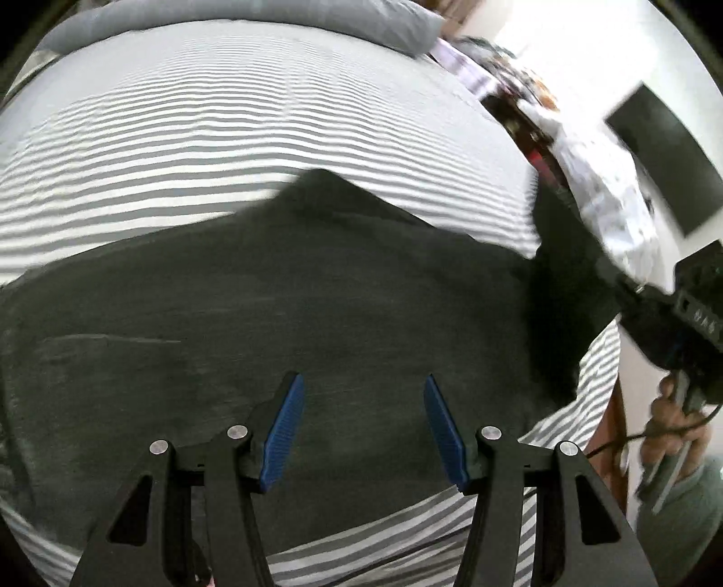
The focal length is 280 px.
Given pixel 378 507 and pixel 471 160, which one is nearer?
pixel 378 507

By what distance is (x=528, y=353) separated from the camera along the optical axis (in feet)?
0.821

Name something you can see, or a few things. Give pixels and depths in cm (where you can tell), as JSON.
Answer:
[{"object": "striped bed sheet", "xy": [226, 113], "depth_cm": 22.0}, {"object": "cloth-covered table", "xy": [601, 181]}]

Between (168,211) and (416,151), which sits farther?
(416,151)

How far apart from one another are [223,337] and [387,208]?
163mm

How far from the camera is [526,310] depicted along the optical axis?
0.267m

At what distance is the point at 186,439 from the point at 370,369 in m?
0.120

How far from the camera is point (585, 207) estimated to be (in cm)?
104.5

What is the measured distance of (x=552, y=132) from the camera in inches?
43.31

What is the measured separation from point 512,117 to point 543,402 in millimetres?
1930

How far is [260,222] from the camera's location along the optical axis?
181 millimetres

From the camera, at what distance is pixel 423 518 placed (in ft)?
0.500

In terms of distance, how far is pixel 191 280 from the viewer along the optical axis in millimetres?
146

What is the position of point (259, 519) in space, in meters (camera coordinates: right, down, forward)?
(-0.058, 0.121, 0.113)

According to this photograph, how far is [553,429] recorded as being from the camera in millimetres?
247

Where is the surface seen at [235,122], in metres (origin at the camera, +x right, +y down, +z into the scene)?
(-0.133, -0.190, 0.220)

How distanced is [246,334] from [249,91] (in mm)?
313

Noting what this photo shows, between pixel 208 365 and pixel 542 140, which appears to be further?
pixel 542 140
